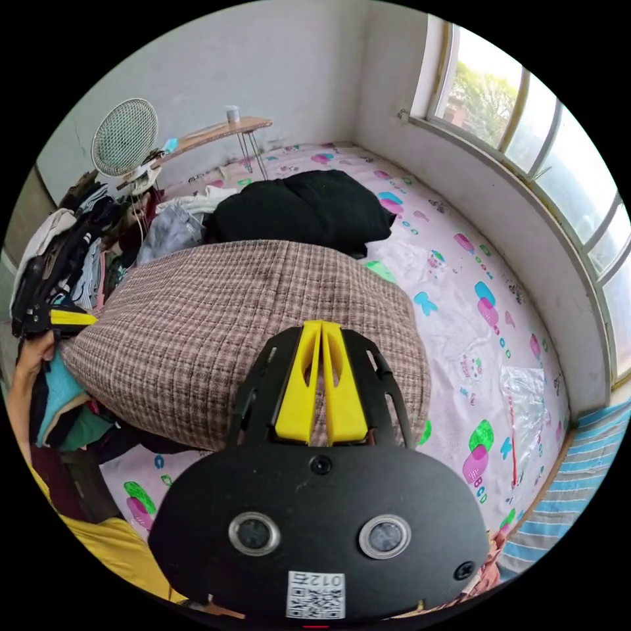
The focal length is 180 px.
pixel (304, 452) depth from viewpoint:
0.047 m.
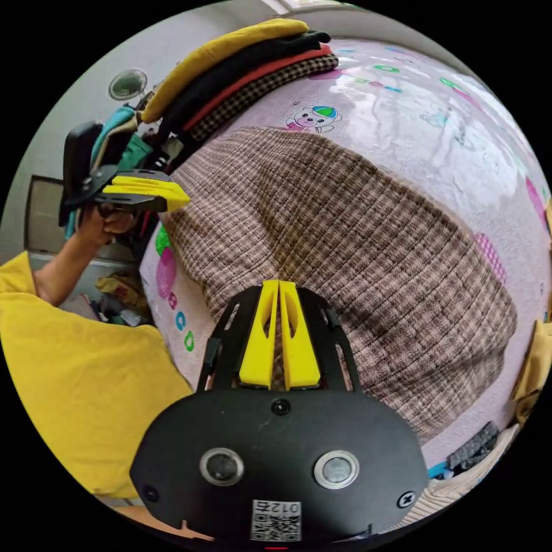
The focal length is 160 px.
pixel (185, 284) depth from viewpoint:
0.302 m.
